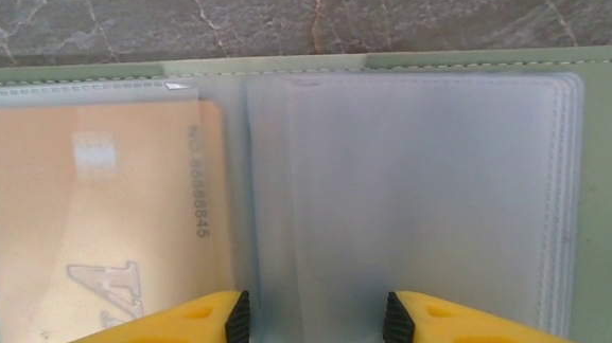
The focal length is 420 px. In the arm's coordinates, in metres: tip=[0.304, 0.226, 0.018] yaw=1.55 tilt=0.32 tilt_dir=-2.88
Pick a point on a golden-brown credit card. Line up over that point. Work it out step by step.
Golden-brown credit card: pixel (103, 220)
Spot straight below the gripper: (320, 308)
Gap right in the picture ~ -0.048 m
Gap up in the picture ~ 0.020 m
Picture right, in the arm's axes = (cos(yaw), sin(yaw)) = (cos(1.55), sin(1.55)) = (0.021, 1.000)
Picture up, in the arm's axes = (-sin(yaw), cos(yaw)) = (-1.000, 0.021)
Move = gap right * picture right + gap up * picture up = -0.048 * (0.021, 1.000) + 0.020 * (-1.000, 0.021) = (-0.021, -0.048) m
Goal = tip + move = (0.304, 0.226) + (-0.021, -0.048) = (0.283, 0.178) m
Length of the move = sqrt((-0.021)**2 + (-0.048)**2) = 0.052 m
Lined up already (within 0.02 m)? 0.052 >= 0.02, so no
